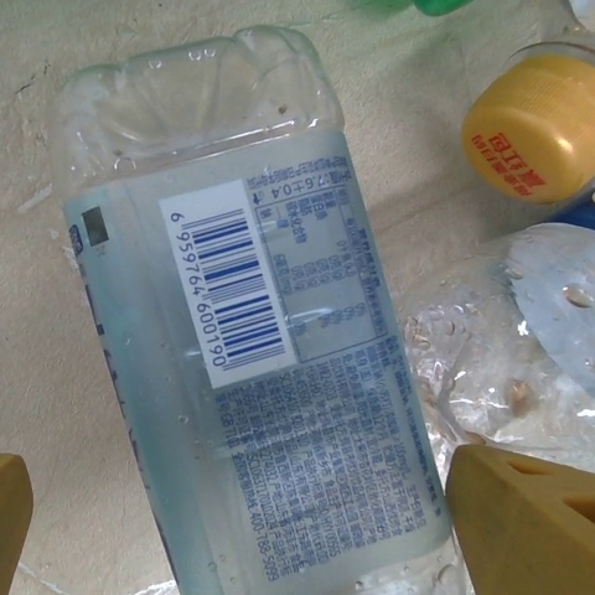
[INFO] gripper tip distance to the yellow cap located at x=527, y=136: 9.1 centimeters.
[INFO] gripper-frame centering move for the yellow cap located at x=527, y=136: 6.1 centimeters right, then 5.8 centimeters up.
